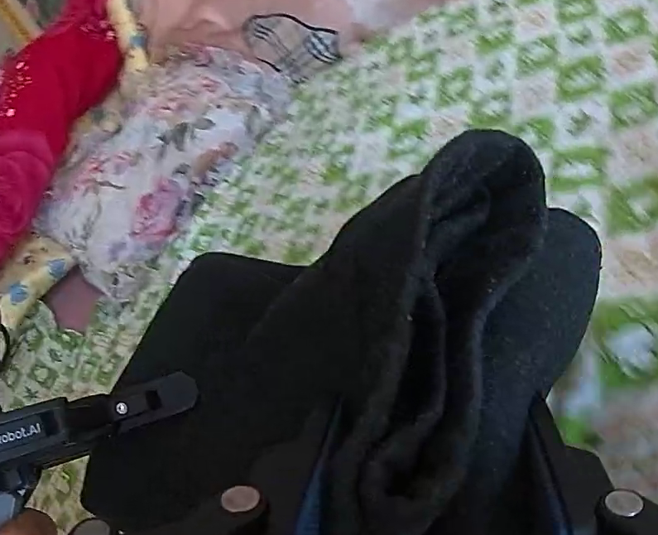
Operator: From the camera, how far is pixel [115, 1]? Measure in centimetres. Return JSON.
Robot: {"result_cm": 73.9}
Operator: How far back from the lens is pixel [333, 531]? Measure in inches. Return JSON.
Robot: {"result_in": 3.4}
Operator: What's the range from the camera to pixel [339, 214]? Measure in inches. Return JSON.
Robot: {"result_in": 16.5}
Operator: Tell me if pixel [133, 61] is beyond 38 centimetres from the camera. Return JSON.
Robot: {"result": true}
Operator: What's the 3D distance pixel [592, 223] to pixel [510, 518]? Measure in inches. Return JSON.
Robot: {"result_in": 7.8}
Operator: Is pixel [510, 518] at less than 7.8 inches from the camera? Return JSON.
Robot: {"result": true}
